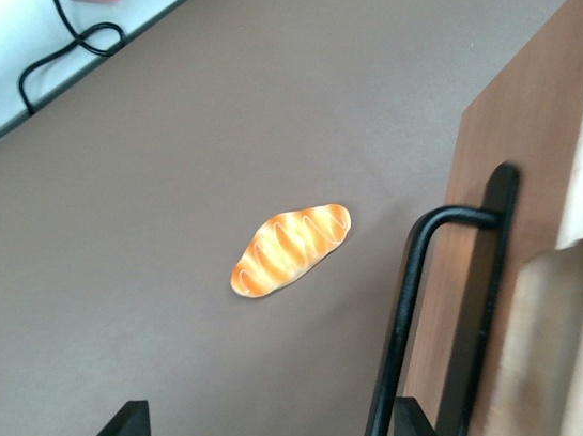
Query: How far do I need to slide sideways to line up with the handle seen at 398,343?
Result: Right by 55 mm.
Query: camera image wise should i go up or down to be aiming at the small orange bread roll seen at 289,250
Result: Up.
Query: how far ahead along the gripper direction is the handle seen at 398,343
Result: 18 mm.
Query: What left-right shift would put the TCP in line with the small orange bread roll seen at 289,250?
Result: Right by 3 mm.
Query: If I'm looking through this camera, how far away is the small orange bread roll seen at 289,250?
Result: 385 mm.
